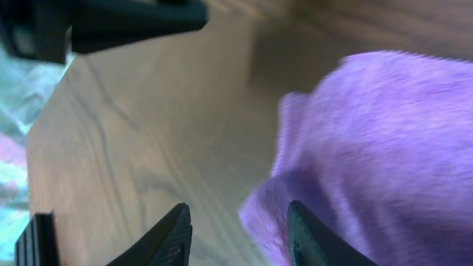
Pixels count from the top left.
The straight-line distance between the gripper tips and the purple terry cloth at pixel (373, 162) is 0.067 meters.
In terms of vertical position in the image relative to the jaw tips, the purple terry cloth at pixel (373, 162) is further up.
